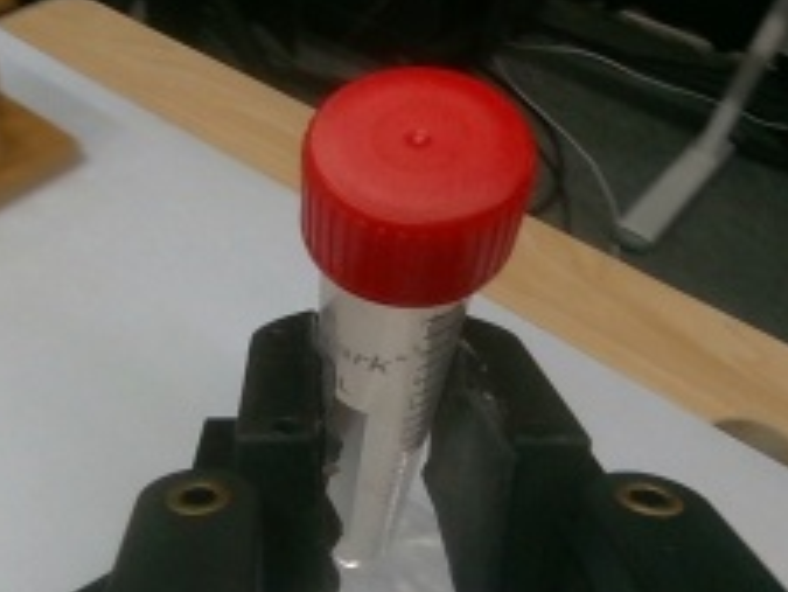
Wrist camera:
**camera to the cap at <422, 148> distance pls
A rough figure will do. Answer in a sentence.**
In this image, the depth of the cap at <422, 148> is roughly 0.05 m.

